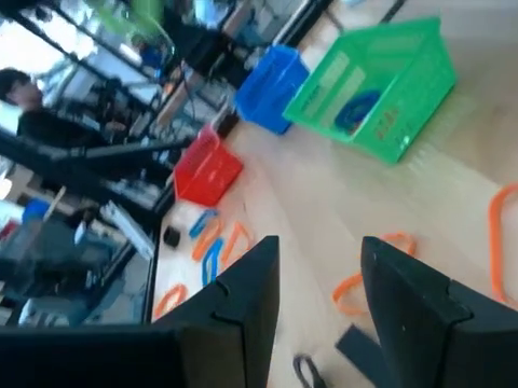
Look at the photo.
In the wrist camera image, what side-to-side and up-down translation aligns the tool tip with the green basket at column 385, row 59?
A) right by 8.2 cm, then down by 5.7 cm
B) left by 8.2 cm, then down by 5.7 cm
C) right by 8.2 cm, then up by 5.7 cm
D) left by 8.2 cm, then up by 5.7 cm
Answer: C
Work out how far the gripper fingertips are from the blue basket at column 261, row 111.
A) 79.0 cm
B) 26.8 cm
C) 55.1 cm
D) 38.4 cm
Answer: D
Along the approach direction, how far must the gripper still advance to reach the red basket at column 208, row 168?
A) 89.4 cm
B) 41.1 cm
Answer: B
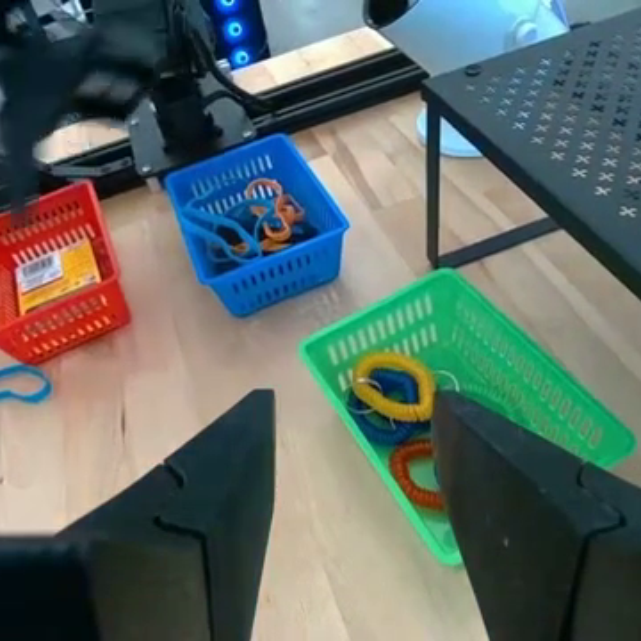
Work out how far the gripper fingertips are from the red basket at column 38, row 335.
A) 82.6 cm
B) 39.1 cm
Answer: B
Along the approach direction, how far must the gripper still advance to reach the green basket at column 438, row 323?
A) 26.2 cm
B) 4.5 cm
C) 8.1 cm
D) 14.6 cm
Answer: A
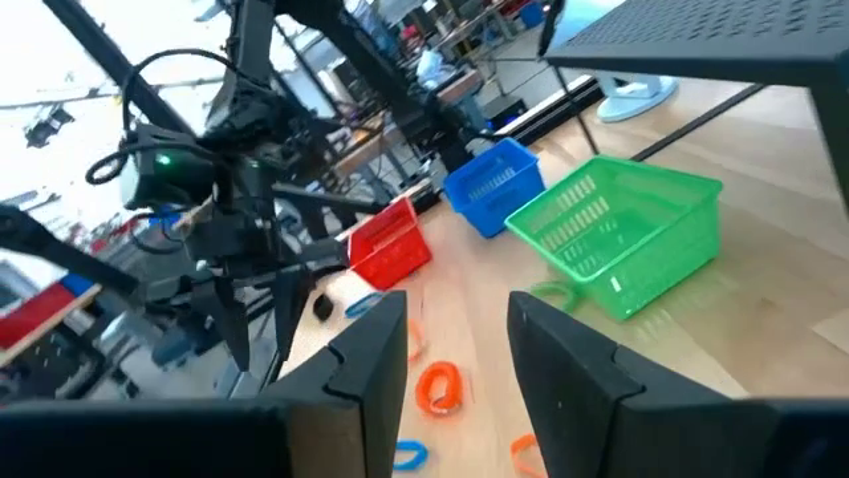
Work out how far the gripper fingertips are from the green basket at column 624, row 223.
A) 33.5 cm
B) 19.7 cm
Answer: A
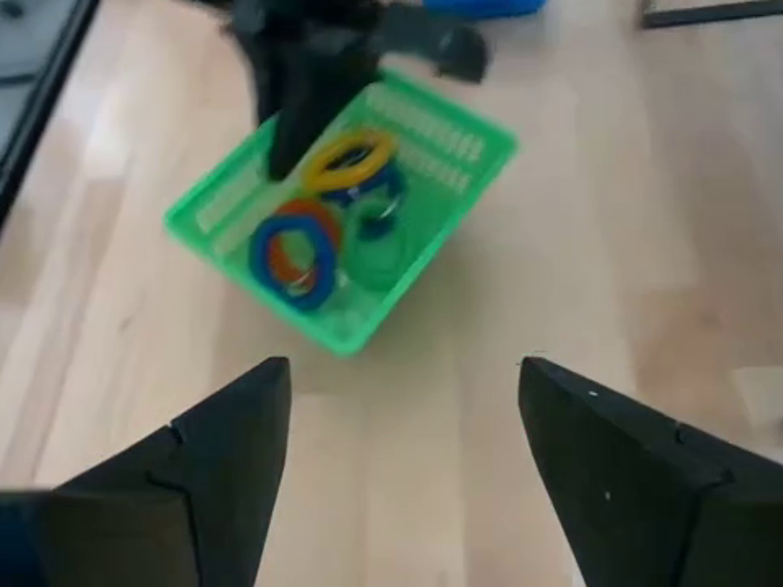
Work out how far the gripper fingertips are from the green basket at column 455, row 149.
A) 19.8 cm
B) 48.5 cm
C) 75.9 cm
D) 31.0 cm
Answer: A
